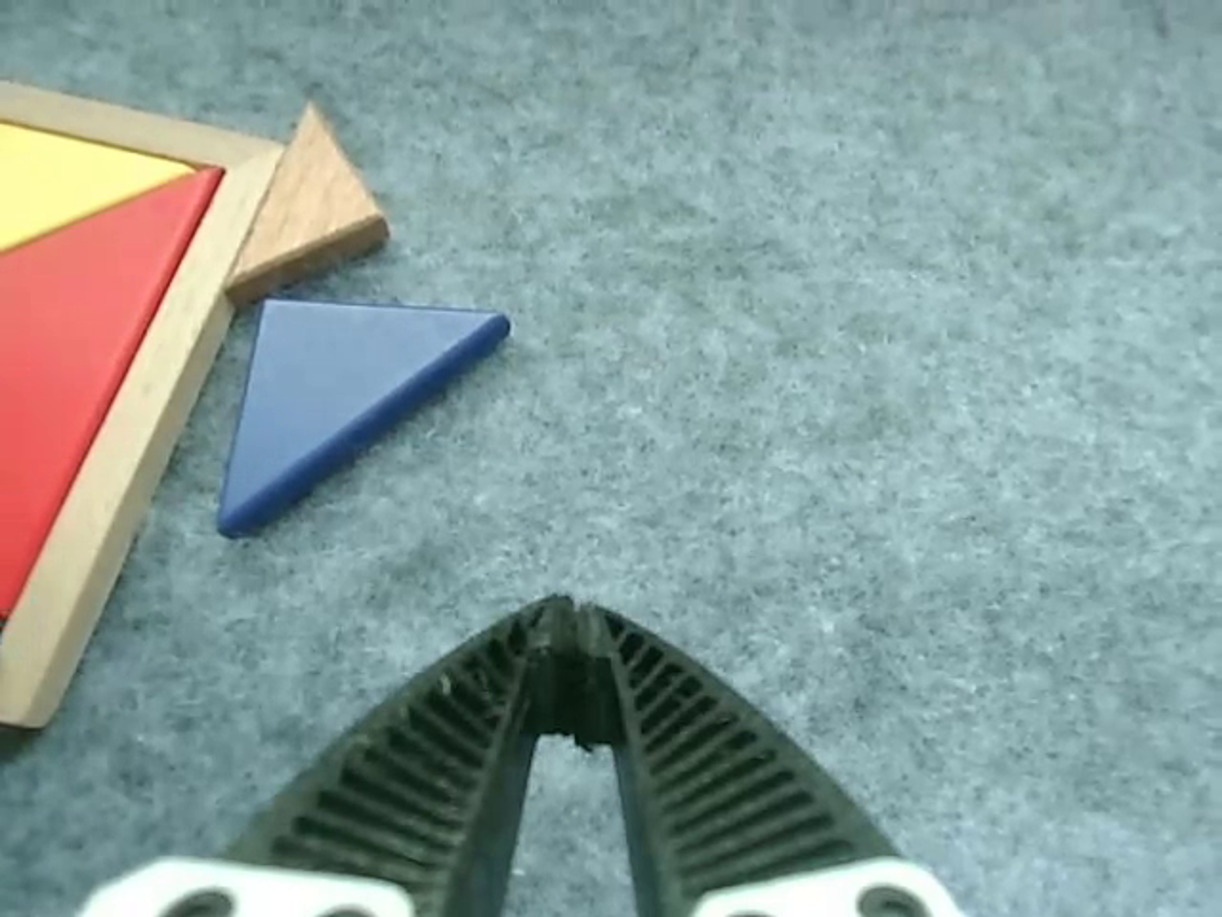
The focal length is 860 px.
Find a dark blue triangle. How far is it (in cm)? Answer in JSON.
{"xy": [337, 390], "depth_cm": 16.0}
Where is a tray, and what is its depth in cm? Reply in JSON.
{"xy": [117, 480], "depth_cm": 15.3}
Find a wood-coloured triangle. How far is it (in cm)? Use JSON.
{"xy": [304, 201], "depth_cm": 17.5}
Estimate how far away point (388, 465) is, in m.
0.165
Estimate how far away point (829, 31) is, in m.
0.214
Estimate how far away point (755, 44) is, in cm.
21.0
